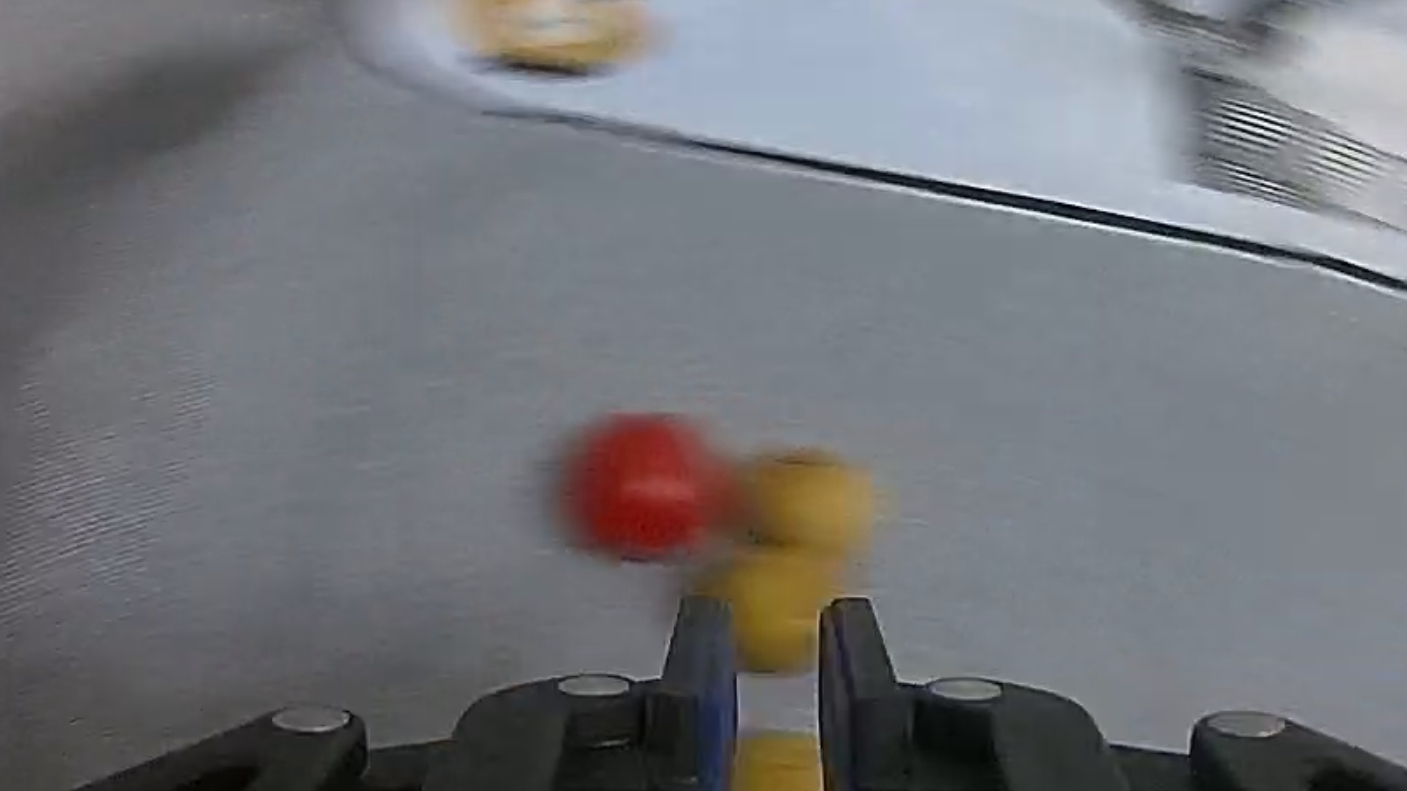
Q1. Is the red tomato near (646, 482) narrow enough to go between the gripper's fingers at their full opening of 1 centimetre? Return a boolean.
A1. False

Q2. Work out the camera-relative left/right, up/down and forward/back move that takes the red tomato near (646, 482) to the spot where the small yellow fruit near (802, 498) is. A rough figure will do.
A2. Right: 3 centimetres, then down: 0 centimetres, then forward: 1 centimetre.

